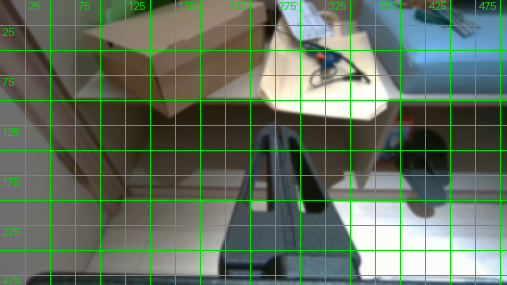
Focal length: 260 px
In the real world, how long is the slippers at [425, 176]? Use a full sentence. The actual length of the slippers at [425, 176] is close to 8.6 in.
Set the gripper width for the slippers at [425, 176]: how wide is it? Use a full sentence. The slippers at [425, 176] has a width of 3.6 in.
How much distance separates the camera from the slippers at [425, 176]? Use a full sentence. In camera coordinates, the slippers at [425, 176] has a depth of 33.7 in.
